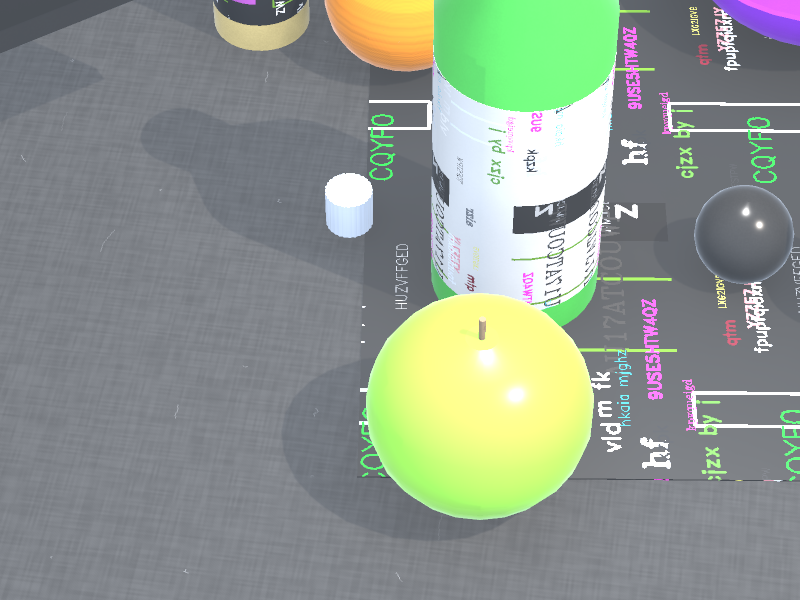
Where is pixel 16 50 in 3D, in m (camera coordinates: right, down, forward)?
(-0.171, -0.111, 1.089)

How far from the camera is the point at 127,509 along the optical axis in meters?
0.92

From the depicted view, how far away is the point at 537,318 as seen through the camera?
0.89 meters

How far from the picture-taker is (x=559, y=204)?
0.92 meters

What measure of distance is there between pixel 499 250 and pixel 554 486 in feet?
0.33

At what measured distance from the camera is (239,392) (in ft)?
3.15

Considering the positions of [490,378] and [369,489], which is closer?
[490,378]

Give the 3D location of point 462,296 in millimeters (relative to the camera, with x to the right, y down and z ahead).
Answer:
(23, -1, 897)

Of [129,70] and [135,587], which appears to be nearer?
[135,587]

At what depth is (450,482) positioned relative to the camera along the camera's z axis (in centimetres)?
87.2

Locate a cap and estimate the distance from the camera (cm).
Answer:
(349, 205), 99.9 cm

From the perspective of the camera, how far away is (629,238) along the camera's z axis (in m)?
1.01

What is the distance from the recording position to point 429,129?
105.4 cm

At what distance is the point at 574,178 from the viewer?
91.7cm

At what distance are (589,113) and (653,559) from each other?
0.17 m

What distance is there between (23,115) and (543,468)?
1.041 ft

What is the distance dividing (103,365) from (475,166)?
174 mm

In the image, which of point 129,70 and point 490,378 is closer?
point 490,378
